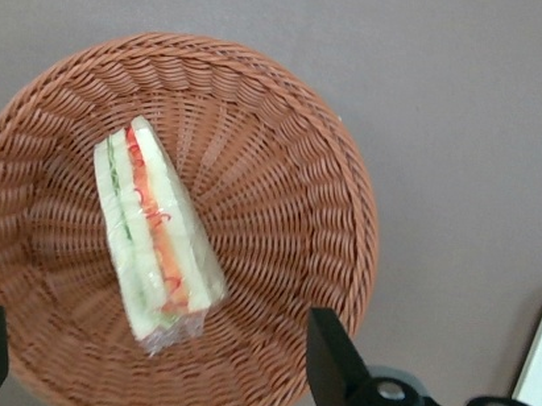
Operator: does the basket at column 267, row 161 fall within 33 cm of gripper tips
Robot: yep
